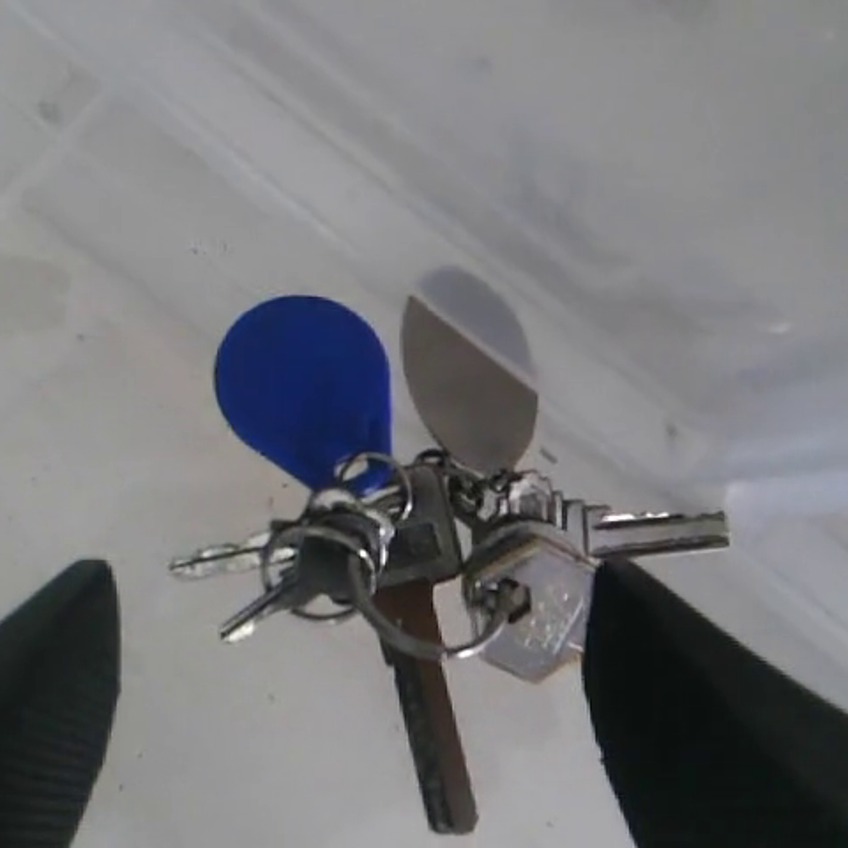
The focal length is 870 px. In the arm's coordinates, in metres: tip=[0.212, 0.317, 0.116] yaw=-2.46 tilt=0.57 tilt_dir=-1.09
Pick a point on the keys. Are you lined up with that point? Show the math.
Keys: pixel (407, 530)
Where the gripper would land: (342, 606)
Gap right in the picture: about 0.013 m
Gap up in the picture: about 0.013 m
Picture right, in the arm's axes = (cos(yaw), sin(yaw)) = (cos(-2.46), sin(-2.46)) = (-0.777, -0.630)
Picture up, in the arm's axes = (-sin(yaw), cos(yaw)) = (0.630, -0.777)
Move = gap right * picture right + gap up * picture up = 0.013 * (-0.777, -0.630) + 0.013 * (0.630, -0.777) = (-0.002, -0.018) m
New position = tip + move = (0.212, 0.317) + (-0.002, -0.018) = (0.210, 0.299) m
Length of the move = sqrt((-0.002)^2 + (-0.018)^2) = 0.018 m
Lined up (within 0.02 m)? 0.018 < 0.02, so yes
